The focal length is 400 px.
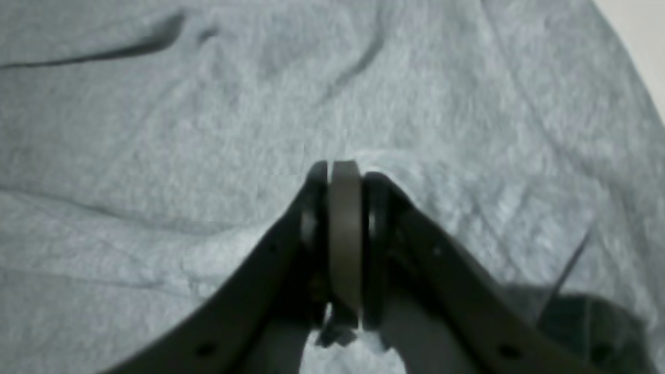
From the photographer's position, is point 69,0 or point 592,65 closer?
point 592,65

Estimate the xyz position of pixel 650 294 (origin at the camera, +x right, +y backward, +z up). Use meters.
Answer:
(0.142, -0.168, -0.048)

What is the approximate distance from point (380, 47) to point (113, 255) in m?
0.22

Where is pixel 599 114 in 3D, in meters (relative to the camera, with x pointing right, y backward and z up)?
(0.139, -0.201, 0.038)

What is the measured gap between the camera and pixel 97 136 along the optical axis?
29.8 centimetres

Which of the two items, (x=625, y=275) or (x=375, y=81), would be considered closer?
(x=625, y=275)

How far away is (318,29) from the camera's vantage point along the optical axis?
274 millimetres

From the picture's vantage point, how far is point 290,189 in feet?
0.78

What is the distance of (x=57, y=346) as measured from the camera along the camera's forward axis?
9.72 inches

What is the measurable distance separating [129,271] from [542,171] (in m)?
0.24

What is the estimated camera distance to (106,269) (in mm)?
256

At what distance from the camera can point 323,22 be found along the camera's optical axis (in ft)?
0.90

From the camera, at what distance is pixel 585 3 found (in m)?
0.22

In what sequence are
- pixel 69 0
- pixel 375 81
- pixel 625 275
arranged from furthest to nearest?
pixel 69 0 > pixel 375 81 > pixel 625 275

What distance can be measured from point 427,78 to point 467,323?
19.8 cm

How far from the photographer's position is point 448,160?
0.696 feet

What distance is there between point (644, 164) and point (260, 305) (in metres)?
0.21

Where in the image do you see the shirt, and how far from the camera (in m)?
(106, 124), 0.299 m
